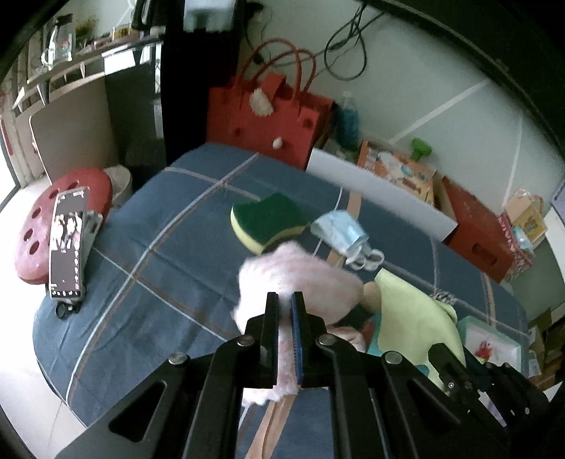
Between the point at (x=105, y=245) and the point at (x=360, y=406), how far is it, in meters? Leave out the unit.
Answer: 0.347
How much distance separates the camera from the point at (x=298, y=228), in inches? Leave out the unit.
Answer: 12.3
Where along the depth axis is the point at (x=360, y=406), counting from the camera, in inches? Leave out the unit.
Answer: 1.8
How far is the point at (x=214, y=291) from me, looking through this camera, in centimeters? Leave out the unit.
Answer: 25.0
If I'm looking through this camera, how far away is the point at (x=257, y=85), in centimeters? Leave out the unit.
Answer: 44.3
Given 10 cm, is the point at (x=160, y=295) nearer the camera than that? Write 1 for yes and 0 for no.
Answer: 0
